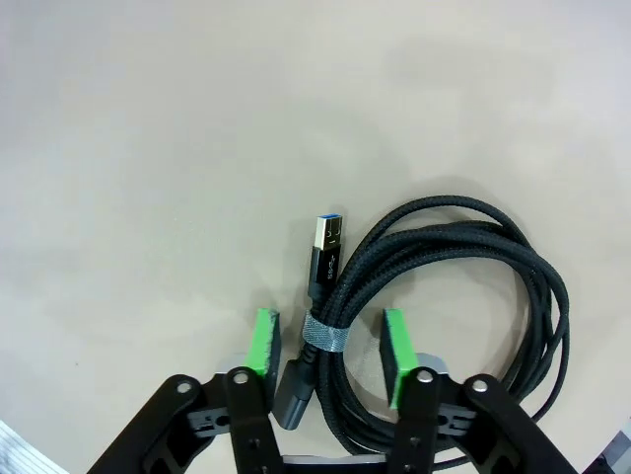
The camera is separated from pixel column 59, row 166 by 5in.
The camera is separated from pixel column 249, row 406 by 4in.
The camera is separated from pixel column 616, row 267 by 6in.
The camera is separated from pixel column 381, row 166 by 5in.
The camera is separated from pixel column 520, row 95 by 5in.
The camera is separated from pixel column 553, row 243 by 6in.
